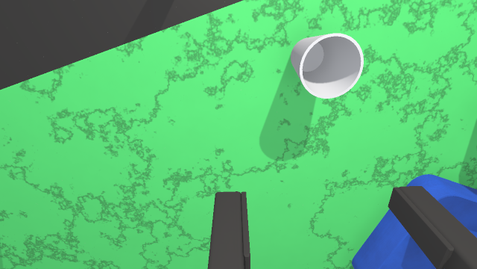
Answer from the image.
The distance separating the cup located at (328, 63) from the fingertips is 29 cm.
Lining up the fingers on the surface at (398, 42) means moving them 20 cm to the right and 2 cm up.
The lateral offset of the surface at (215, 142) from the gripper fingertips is 6 cm to the left.
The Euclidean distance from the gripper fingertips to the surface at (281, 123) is 31 cm.
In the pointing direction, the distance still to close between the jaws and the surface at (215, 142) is 29 cm.
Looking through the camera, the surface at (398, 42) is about 36 cm away.
